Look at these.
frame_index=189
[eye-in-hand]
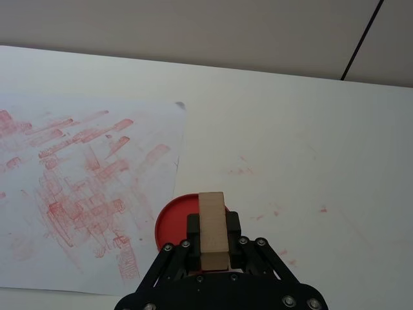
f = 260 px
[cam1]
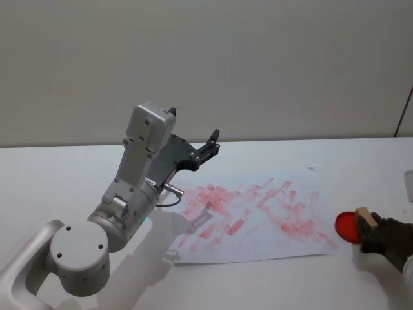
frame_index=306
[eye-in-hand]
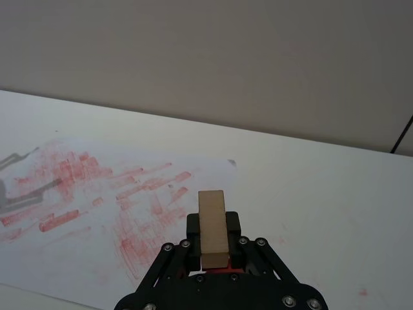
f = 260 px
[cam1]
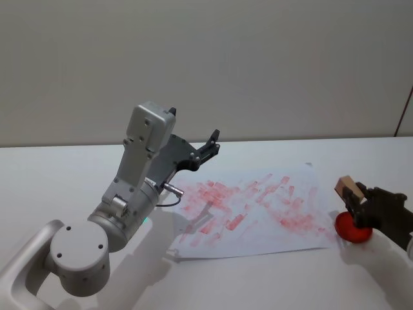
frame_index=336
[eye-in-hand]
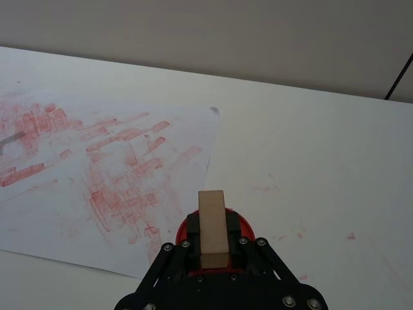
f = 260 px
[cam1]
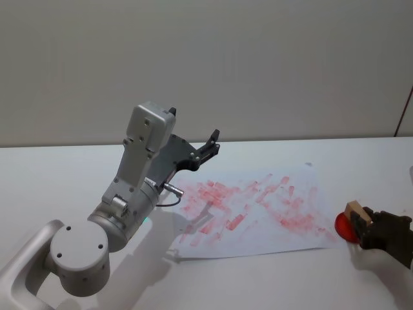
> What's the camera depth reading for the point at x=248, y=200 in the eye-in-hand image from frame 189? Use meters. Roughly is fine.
0.24m
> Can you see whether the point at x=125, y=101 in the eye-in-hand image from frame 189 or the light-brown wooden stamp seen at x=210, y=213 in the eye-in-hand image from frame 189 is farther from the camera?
the point at x=125, y=101 in the eye-in-hand image from frame 189
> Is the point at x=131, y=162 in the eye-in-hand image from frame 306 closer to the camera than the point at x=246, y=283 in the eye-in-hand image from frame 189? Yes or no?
no
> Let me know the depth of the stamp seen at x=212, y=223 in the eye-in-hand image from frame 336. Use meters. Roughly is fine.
0.16m
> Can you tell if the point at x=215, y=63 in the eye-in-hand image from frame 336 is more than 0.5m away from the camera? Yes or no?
no
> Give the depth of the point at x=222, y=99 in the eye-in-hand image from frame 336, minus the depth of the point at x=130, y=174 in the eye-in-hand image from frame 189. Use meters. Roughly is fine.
0.08m
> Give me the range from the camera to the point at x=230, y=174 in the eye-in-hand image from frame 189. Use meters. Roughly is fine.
0.25m
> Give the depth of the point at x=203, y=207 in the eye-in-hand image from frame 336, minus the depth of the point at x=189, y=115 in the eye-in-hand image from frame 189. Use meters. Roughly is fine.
-0.13m
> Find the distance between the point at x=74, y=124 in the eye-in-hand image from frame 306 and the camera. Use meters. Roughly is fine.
0.41m
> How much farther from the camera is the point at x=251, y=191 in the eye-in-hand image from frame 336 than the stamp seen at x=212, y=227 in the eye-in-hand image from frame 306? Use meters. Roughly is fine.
0.09m
